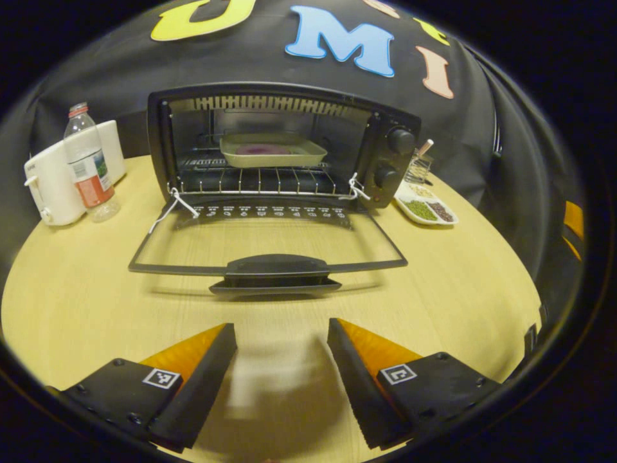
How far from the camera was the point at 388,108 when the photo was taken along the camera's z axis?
0.679ft

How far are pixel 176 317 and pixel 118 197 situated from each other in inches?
12.98

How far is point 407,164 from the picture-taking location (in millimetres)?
277

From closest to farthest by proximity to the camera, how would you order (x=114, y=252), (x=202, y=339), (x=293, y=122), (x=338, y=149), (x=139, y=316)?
(x=202, y=339) → (x=139, y=316) → (x=114, y=252) → (x=338, y=149) → (x=293, y=122)

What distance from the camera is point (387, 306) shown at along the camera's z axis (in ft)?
0.685

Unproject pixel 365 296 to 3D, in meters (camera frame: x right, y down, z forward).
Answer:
(0.066, 0.082, 0.215)

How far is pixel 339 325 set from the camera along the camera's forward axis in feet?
0.445

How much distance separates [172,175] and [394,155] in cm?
31.3

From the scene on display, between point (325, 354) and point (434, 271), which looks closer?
point (325, 354)

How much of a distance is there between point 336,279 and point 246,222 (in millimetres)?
149

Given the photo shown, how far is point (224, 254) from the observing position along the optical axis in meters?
0.223

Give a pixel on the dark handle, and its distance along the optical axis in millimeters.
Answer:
(276,267), 169 millimeters

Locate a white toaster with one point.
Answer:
(56,173)

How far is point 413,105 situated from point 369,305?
732 mm

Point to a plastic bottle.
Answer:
(85,164)

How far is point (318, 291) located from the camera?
0.187 meters

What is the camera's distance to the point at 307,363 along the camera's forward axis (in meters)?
0.144

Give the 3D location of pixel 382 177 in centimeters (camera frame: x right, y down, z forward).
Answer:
(11.0, -8.9, 27.8)

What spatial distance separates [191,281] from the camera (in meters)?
0.187

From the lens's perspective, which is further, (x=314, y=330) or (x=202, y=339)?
(x=314, y=330)

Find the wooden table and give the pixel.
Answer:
(76,303)

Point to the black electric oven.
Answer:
(281, 144)
